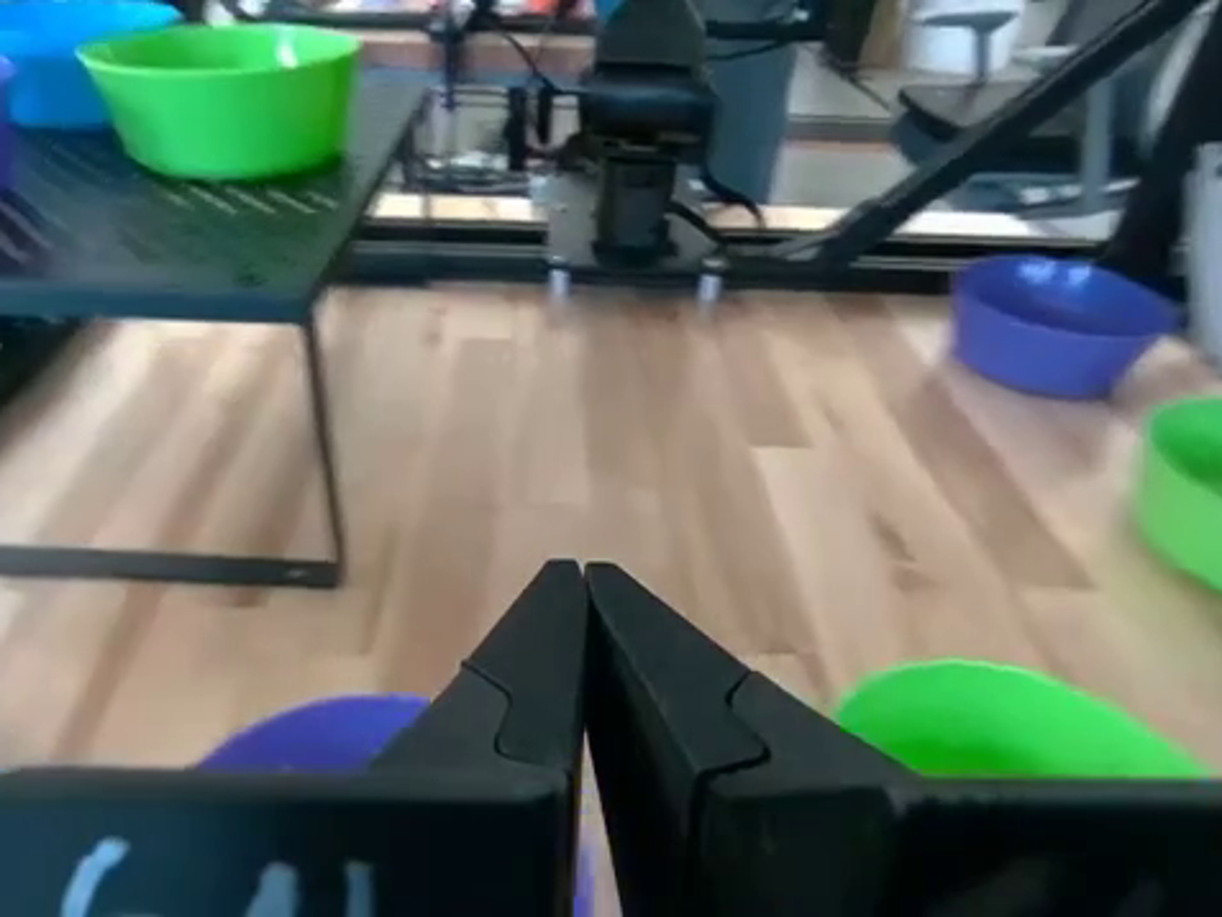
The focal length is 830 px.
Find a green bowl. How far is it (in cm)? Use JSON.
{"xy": [231, 96], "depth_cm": 31.9}
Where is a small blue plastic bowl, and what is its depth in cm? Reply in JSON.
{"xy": [1015, 326], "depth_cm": 45.1}
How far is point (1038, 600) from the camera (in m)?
0.342
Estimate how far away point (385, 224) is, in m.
0.600
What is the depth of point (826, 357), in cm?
50.4
